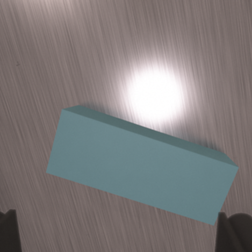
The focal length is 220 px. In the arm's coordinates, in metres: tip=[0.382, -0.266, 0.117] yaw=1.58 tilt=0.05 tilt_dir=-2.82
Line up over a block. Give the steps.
Block: at (141, 164)
Where the gripper would land: (134, 175)
Offset right in the image ~ 0.003 m
Offset up in the image ~ 0.007 m
Image right, in the arm's axes = (cos(yaw), sin(yaw)) = (cos(1.58), sin(1.58)) = (-0.009, 1.000)
Image up, in the arm's axes = (-sin(yaw), cos(yaw)) = (-1.000, -0.009)
Move = offset right * image right + offset up * image up = 0.003 * (-0.009, 1.000) + 0.007 * (-1.000, -0.009) = (-0.007, 0.003) m
New position = tip + move = (0.382, -0.266) + (-0.007, 0.003) = (0.375, -0.263) m
Distance to move = sqrt((-0.007)**2 + 0.003**2) = 0.008 m
Lined up before moving (within 0.02 m)? 0.008 < 0.02, so yes
